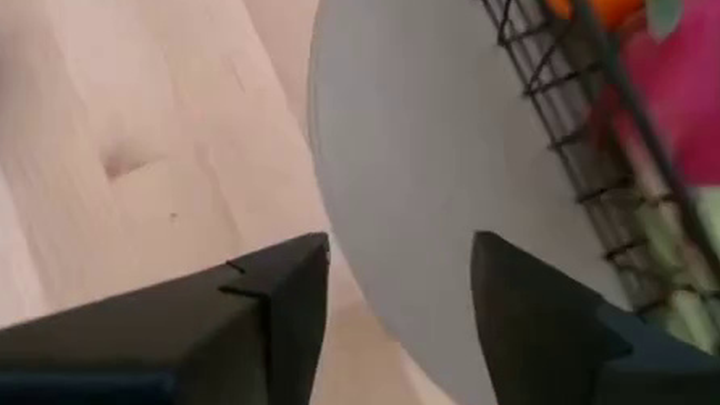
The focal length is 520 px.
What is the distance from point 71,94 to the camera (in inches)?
10.17

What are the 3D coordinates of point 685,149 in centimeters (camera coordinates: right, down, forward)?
(12.0, -2.0, 19.6)

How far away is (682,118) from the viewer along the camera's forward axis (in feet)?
0.63

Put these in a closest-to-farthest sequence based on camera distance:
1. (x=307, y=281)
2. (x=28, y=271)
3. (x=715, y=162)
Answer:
1. (x=307, y=281)
2. (x=715, y=162)
3. (x=28, y=271)

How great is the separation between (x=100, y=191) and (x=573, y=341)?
0.786ft

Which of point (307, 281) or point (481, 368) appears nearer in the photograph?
point (307, 281)

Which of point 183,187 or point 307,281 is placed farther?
point 183,187

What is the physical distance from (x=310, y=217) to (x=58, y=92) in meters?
0.14

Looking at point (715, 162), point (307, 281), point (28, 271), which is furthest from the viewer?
point (28, 271)

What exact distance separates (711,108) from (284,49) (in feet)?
0.61

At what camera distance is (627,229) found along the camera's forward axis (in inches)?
10.10

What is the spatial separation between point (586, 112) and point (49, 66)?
0.889 feet

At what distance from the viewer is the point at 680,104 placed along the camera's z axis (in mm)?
192

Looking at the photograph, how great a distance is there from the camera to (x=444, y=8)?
267 mm

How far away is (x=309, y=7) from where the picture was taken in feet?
0.87

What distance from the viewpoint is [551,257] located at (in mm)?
256

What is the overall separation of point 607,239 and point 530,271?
0.623 ft

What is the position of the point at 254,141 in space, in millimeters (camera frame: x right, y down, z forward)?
(-52, -30, 259)

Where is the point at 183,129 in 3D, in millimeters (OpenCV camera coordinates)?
(-88, -36, 258)

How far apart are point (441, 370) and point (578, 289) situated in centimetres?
17.7

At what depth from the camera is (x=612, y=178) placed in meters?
0.26

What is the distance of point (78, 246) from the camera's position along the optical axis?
25.1 centimetres
